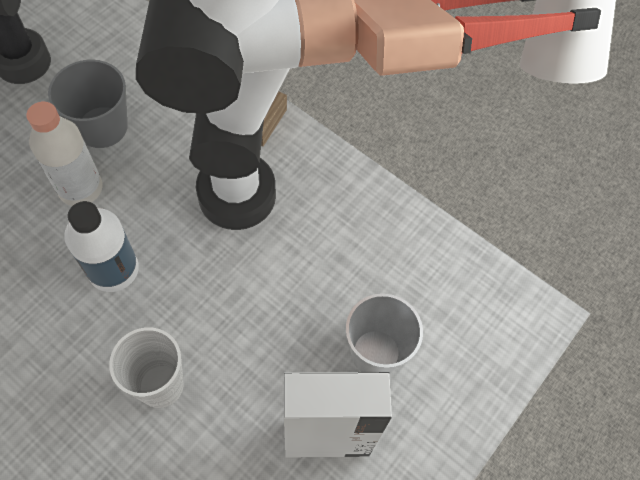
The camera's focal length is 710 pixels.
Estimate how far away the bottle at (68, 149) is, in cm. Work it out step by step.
Actual size ≈ 5.3 cm
Edge pixels: (40, 164), (84, 142)
Size in the image = sqrt((84 - 40)^2 + (164 - 142)^2) = 49 px
Depth = focal length * actual size / size in the image = 710 * 5.3 / 49 = 76.8 cm
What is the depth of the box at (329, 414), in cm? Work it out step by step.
Actual size ≈ 8.6 cm
Edge pixels: (284, 414), (391, 414)
Size in the image = 391 - 284 = 107 px
Depth = focal length * actual size / size in the image = 710 * 8.6 / 107 = 57.1 cm
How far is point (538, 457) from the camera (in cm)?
162.4
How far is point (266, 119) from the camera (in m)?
0.886
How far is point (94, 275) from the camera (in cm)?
77.1
